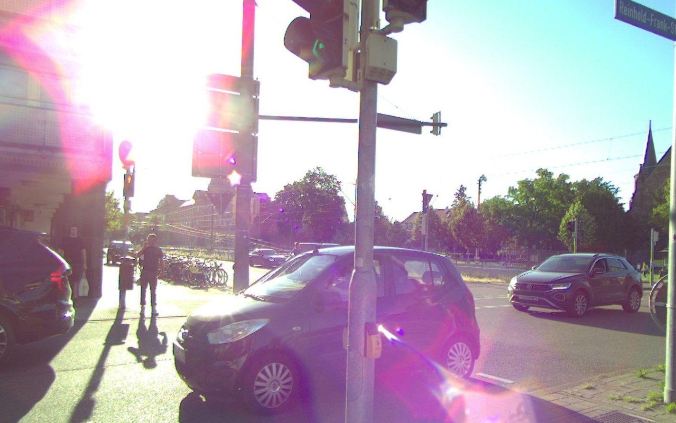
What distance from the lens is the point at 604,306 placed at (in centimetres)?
1337

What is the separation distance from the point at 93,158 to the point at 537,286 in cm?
1167

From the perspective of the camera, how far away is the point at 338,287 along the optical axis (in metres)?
2.59

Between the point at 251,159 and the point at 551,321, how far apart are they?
9.94 metres

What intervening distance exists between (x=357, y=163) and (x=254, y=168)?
1322 centimetres

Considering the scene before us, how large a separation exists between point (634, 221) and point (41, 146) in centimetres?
8924

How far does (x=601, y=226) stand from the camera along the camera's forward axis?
79.9 meters

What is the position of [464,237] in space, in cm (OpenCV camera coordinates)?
(1613, 327, 6078)

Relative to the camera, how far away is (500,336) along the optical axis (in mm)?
8502

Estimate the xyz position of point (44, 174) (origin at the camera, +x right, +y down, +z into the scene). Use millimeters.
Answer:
(-8001, -973, 12381)

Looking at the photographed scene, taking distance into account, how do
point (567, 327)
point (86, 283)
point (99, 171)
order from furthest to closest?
1. point (99, 171)
2. point (567, 327)
3. point (86, 283)

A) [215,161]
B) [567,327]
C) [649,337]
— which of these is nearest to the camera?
[649,337]

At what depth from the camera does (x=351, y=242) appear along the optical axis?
8.54 feet

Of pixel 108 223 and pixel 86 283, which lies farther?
pixel 108 223

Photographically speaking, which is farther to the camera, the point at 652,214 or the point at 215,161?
the point at 652,214

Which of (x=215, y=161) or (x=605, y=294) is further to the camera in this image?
(x=215, y=161)

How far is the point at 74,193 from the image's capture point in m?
12.3

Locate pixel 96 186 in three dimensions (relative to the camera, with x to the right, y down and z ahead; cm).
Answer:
(-659, -65, 1244)

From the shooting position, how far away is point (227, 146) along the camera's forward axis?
15.1m

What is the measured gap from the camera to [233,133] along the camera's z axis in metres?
15.3

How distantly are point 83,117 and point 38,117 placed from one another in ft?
3.17

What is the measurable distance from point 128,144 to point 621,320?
11.9 meters

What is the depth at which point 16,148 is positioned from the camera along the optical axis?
1055 cm
